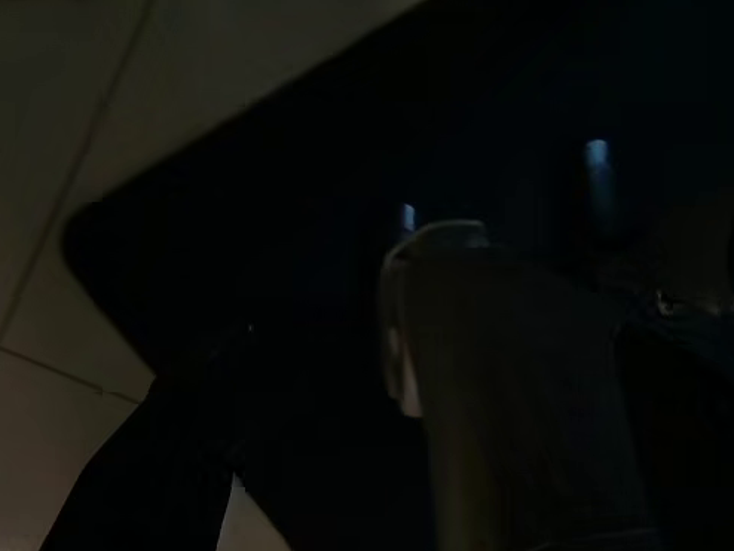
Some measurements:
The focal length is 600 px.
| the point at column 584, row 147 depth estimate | 589 mm |
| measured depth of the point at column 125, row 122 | 551 mm |
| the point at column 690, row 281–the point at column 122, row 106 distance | 495 mm |
